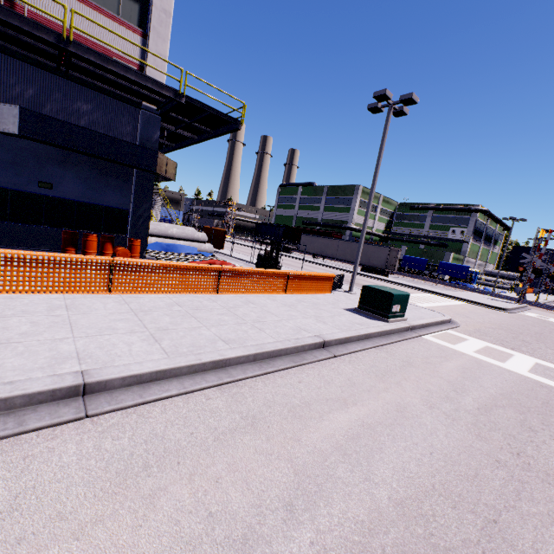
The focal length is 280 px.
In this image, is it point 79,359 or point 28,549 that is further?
point 79,359

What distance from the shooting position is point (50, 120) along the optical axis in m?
11.0

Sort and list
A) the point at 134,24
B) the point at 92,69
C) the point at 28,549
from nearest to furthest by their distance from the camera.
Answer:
the point at 28,549, the point at 92,69, the point at 134,24

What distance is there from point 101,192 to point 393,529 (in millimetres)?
16245

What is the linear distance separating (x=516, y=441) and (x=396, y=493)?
3001 mm

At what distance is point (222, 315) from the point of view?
7551 mm

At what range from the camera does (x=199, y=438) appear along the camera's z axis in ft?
11.3

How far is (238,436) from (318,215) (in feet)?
198

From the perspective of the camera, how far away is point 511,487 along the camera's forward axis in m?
3.56

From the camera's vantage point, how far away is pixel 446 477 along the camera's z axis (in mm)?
3539

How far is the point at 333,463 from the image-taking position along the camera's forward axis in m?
3.44

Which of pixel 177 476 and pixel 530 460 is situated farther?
pixel 530 460

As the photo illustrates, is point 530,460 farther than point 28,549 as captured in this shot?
Yes

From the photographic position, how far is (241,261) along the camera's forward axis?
2248cm

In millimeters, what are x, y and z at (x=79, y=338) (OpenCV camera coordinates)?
(-3492, 1077, 4891)

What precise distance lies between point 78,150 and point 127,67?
3921mm

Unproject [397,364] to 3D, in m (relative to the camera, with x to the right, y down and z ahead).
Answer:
(3.04, 2.22, 6.98)

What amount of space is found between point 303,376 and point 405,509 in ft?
8.87

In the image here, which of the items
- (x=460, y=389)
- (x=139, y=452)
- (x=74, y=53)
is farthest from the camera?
(x=74, y=53)

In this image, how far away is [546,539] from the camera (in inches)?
115

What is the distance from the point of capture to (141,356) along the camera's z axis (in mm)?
4652

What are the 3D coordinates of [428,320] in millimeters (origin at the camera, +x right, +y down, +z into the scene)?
(6376, 1835, 11625)

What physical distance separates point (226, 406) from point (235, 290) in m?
6.97
